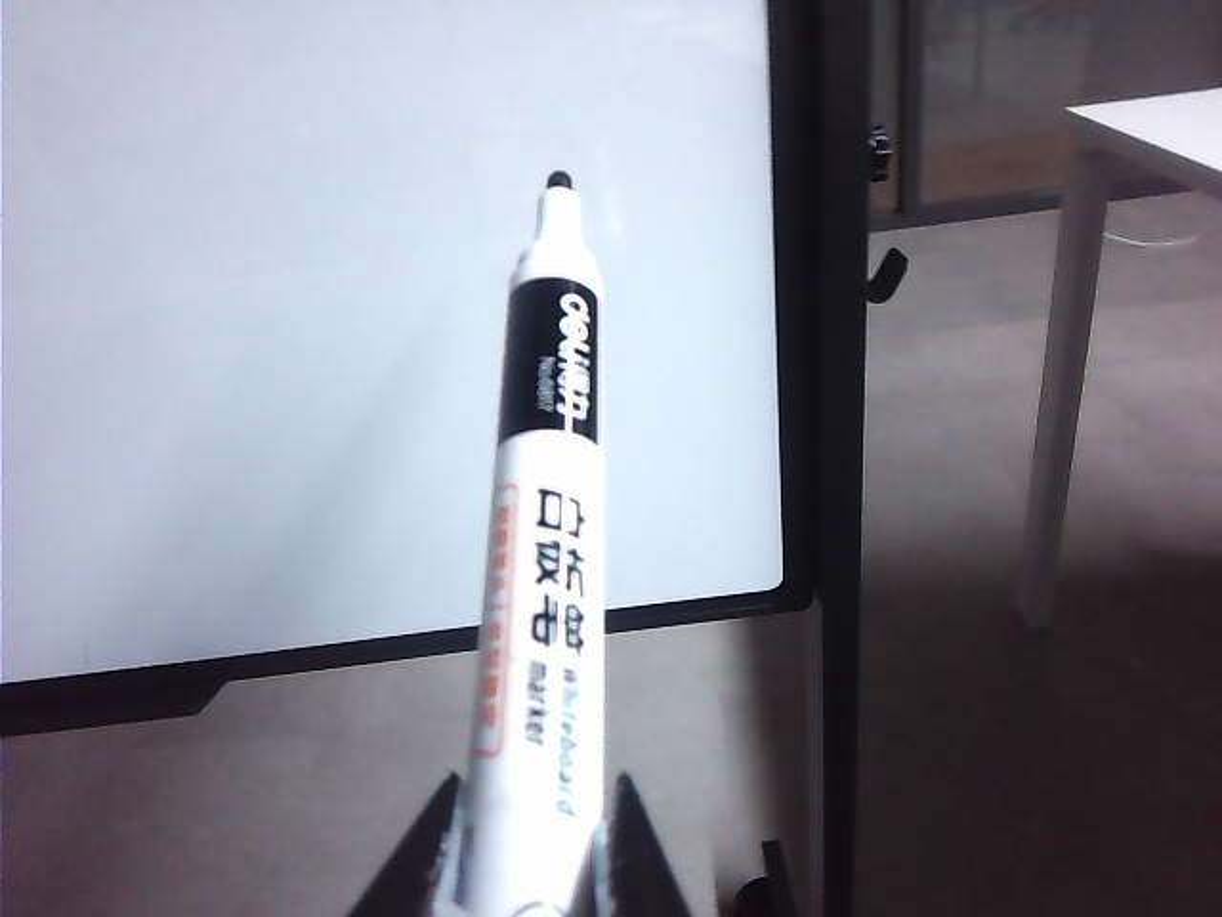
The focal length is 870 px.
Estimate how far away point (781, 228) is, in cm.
37.5
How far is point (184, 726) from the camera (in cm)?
144.6
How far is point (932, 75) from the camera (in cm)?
293.8
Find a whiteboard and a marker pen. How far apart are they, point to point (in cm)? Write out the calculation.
Whiteboard: pixel (270, 201), depth: about 35.9 cm
Marker pen: pixel (537, 736), depth: about 9.0 cm
Gap in the image plane: about 19.1 cm
Depth gap = 35.9 - 9.0 = 26.9 cm
Distance = sqrt(gap in the image plane^2 + depth gap^2) = sqrt(19.1^2 + 26.9^2) = 33.0 cm
